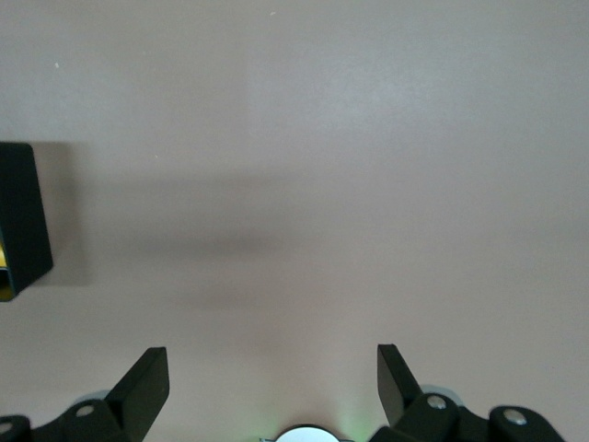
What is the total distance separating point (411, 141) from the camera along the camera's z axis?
1.818 ft

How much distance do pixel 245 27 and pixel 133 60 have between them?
17.7 cm

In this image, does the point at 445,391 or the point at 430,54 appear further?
the point at 445,391

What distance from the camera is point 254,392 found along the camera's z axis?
0.683m

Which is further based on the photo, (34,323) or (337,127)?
(34,323)

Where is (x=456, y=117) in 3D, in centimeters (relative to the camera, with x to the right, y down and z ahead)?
(24.4, -16.1, 54.3)

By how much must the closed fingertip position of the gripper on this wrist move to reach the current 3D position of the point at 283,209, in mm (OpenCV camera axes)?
(-10, -81, 424)

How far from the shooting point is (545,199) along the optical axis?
569 millimetres

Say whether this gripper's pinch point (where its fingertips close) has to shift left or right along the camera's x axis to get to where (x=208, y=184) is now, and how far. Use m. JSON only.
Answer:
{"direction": "left", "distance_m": 0.133}

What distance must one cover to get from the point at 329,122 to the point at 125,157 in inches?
13.13

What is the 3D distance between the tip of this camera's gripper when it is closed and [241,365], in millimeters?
552

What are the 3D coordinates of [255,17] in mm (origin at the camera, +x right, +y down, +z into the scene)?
(-61, -299, 517)

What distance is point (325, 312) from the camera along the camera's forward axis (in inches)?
24.94

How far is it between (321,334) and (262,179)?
0.299 metres

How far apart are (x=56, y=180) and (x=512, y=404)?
35.91 inches

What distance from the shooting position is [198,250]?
612 millimetres

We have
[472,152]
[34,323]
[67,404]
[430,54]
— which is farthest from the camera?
[67,404]

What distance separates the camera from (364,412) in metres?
0.686

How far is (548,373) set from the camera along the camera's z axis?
0.648 m

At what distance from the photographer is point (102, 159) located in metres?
0.577

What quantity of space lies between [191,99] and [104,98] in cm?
13.9

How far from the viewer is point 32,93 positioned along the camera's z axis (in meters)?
0.554

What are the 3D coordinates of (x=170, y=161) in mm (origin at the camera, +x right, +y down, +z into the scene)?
(-204, -98, 574)

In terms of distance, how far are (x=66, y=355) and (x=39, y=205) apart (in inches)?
11.82

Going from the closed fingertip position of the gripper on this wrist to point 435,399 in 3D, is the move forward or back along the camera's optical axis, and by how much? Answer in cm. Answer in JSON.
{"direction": "back", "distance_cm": 5.9}

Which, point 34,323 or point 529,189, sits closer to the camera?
point 529,189

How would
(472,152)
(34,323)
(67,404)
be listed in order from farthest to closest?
(67,404) → (34,323) → (472,152)
